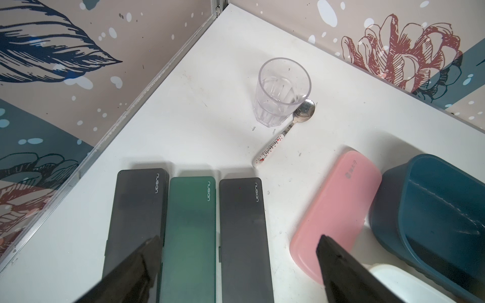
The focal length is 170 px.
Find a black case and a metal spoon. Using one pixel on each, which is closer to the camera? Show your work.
Black case: at (245, 253), depth ≈ 23.9 cm
Metal spoon: at (304, 112), depth ≈ 33.0 cm
Depths: 23.9 < 33.0
Closer to the camera: black case
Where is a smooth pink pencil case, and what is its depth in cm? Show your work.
Position in the image: (337, 211)
Edge pixels: (304, 272), (369, 160)
Size in pixels = √((369 − 304)² + (272 − 160)²) = 129 px
Real size ≈ 21.6 cm
Distance from the camera = focal length × real size / size in pixels = 170 × 21.6 / 129 = 28.5 cm
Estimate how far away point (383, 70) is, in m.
0.430
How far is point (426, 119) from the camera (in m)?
0.385
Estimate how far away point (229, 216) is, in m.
0.253
